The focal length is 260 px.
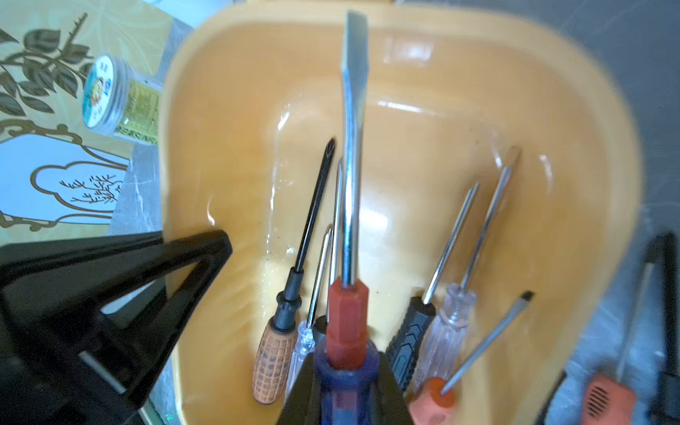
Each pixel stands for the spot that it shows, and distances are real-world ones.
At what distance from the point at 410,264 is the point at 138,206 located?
0.403 m

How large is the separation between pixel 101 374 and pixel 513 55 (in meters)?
0.178

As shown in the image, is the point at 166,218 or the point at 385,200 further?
the point at 385,200

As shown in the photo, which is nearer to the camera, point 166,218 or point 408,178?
point 166,218

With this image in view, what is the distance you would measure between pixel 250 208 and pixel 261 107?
0.061 meters

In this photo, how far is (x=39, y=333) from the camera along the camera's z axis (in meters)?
0.082

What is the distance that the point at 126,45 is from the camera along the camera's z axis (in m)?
0.395

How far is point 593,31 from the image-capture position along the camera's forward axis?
15.2 cm

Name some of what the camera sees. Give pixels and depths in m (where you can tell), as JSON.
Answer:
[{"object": "screwdriver", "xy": [352, 186]}, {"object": "labelled jar", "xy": [122, 97], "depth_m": 0.270}]

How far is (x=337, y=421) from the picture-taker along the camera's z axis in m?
0.065

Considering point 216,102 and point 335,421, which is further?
point 216,102

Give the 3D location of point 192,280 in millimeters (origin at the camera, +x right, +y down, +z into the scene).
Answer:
(-80, 35, 139)

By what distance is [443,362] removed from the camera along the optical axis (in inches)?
5.99

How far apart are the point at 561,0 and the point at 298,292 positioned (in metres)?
0.236

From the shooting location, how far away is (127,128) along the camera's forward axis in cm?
28.7

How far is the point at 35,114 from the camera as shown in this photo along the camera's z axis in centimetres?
35.2

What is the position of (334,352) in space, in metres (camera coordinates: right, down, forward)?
(-0.001, 0.036, 0.071)

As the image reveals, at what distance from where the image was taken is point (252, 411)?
0.186 metres
